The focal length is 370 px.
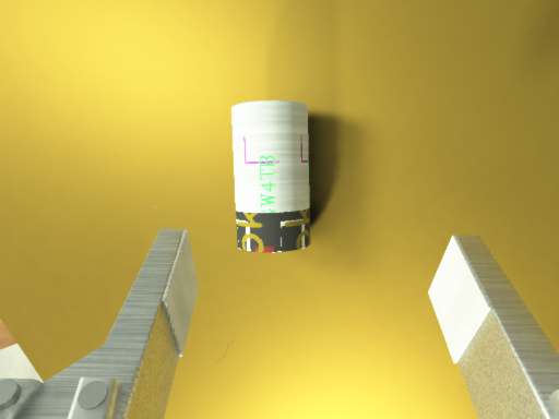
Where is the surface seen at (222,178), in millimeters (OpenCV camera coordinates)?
(-31, -17, 197)

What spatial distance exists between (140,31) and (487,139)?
19.2cm

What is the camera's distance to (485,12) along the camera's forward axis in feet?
0.436

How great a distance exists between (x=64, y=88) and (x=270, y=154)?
0.617 ft

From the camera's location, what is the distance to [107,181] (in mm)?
241

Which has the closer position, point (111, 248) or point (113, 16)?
point (113, 16)

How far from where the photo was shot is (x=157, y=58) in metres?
0.209

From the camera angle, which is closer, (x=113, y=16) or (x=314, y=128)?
(x=314, y=128)

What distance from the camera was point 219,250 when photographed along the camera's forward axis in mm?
202

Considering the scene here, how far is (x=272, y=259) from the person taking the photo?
0.187 m

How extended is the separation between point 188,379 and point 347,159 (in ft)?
0.539

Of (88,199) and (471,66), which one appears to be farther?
(88,199)

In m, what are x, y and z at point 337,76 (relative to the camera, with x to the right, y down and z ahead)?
(0.026, -0.058, 0.161)

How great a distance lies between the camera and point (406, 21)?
0.478 feet

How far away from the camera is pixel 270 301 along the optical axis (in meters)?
0.190

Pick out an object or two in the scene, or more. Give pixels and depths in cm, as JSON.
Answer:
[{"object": "battery", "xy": [271, 176], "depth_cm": 14.7}]

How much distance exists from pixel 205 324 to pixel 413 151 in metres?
0.147

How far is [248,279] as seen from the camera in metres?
0.195
